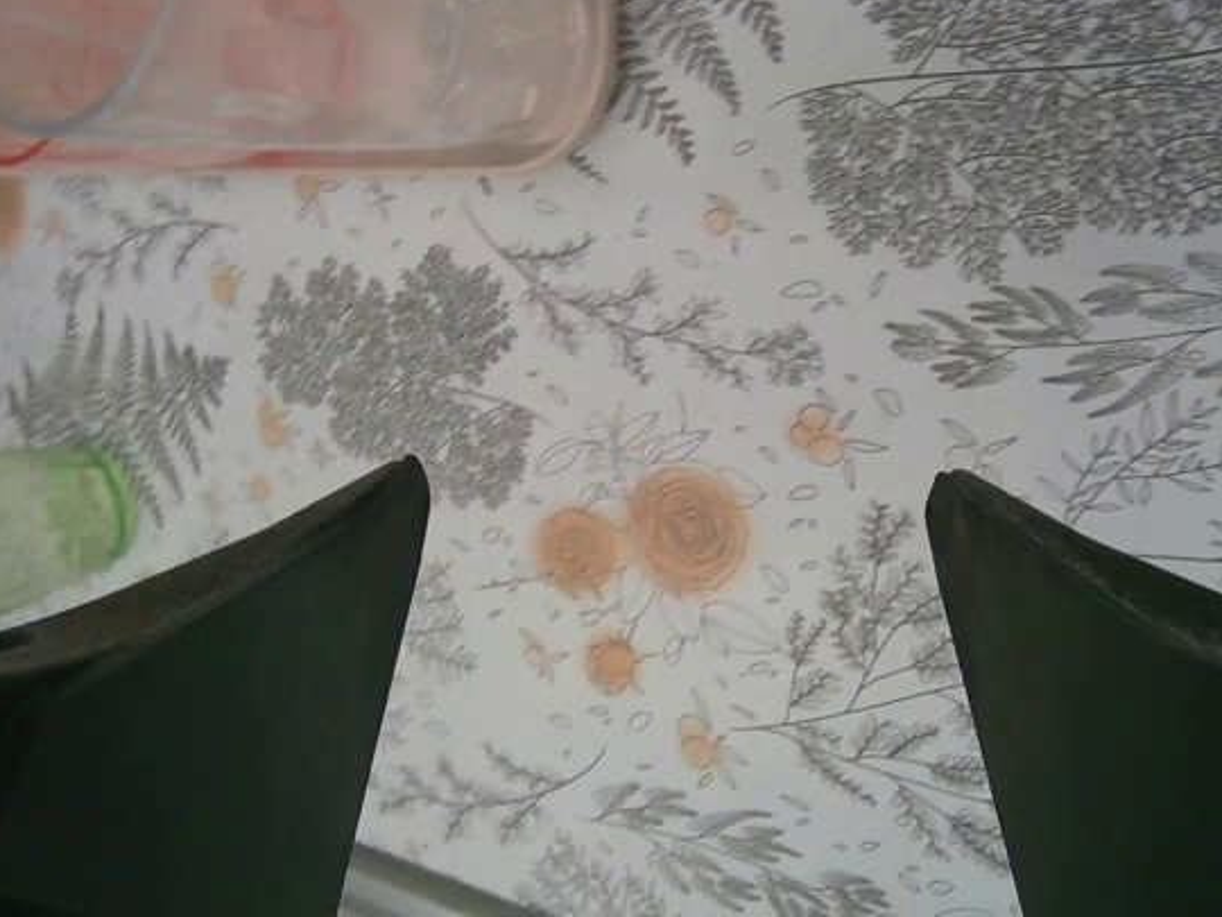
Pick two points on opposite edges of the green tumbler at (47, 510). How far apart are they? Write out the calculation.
Real size ≈ 6.0 cm
Endpoints: (47, 449), (47, 594)
Size in pixels = 594 - 449 = 145 px
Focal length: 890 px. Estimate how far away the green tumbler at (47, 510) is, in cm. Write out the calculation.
Depth = focal length · real size / size in pixels = 890 · 6.0 / 145 = 36.8 cm
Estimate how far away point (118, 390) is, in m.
0.383
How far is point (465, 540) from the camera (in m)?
0.310
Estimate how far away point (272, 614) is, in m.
0.094
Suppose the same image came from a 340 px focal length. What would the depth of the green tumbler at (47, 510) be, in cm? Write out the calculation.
Depth = focal length · real size / size in pixels = 340 · 6.0 / 145 = 14.1 cm
